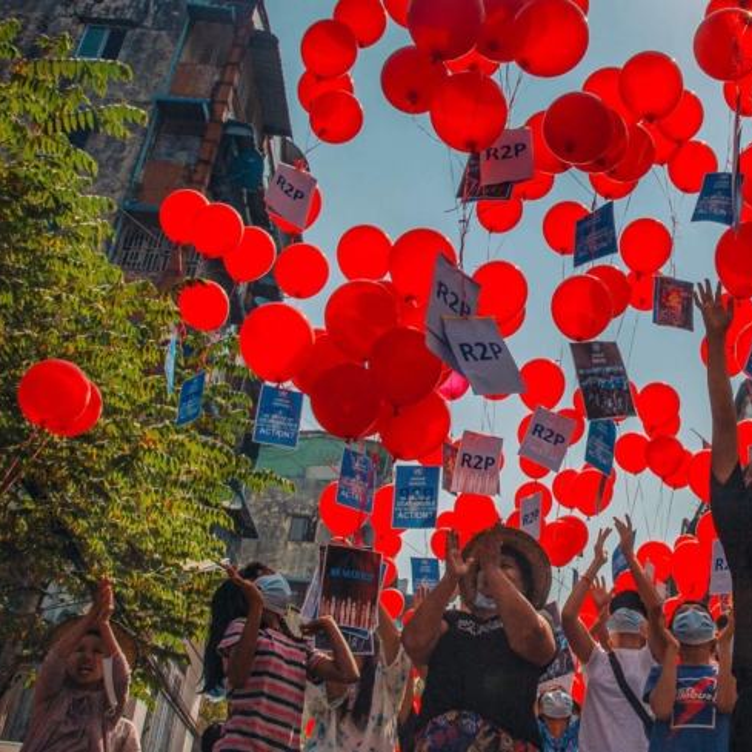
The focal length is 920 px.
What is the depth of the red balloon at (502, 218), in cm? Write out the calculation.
Endpoints: (475, 213), (522, 213)
Real size ~ 36.0 cm
Size in pixels = 522 - 475 = 47 px
Distance = focal length * real size / size in pixels = 920 * 36.0 / 47 = 704.7 cm
